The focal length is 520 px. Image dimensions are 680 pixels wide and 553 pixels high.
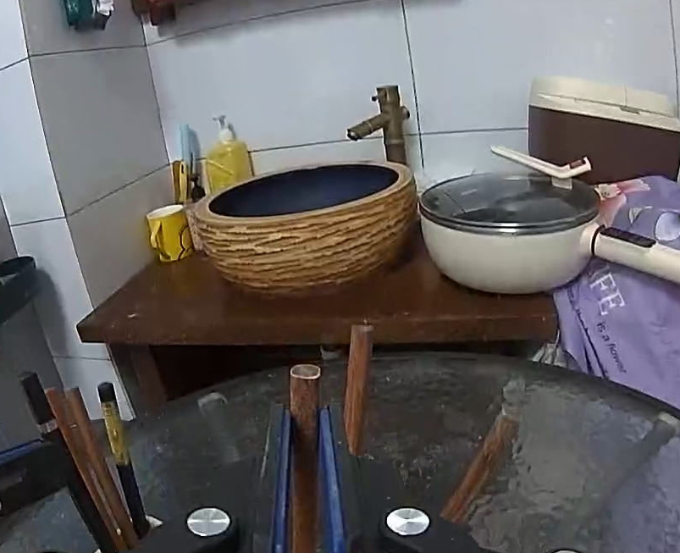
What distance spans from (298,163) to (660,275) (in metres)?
0.80

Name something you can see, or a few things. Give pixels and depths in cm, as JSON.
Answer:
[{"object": "cream lidded pan", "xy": [511, 238], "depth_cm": 66.7}, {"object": "dark wooden stand", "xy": [302, 314], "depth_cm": 77.8}]

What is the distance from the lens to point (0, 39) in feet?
2.35

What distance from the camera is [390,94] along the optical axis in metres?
0.97

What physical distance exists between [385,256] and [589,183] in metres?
0.37

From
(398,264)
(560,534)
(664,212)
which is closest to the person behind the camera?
(560,534)

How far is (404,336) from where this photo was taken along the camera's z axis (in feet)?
2.39

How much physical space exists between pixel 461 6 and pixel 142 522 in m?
1.05

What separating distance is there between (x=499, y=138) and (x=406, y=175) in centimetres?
30.8

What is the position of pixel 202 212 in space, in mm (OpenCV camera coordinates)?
(-226, -106, 840)

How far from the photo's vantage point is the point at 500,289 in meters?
0.72

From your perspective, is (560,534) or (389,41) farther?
(389,41)

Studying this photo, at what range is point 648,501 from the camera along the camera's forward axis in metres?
0.36

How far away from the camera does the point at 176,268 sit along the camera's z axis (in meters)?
1.05

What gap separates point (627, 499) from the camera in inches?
14.65

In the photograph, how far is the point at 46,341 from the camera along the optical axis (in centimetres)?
97.4

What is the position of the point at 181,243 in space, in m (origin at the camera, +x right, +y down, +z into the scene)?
(-0.342, -0.073, 1.095)

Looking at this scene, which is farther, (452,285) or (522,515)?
(452,285)
